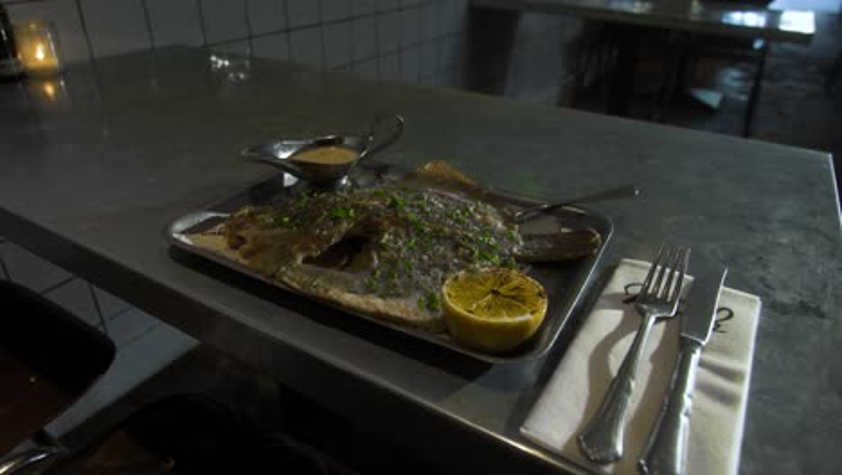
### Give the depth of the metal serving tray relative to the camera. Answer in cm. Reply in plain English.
About 52.6 centimetres.

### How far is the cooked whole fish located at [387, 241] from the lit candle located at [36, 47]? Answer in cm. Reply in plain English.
Close to 65.7 centimetres.

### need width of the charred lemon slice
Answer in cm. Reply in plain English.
It's about 6.1 centimetres across.

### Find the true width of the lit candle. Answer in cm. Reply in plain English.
Around 4.8 centimetres across.

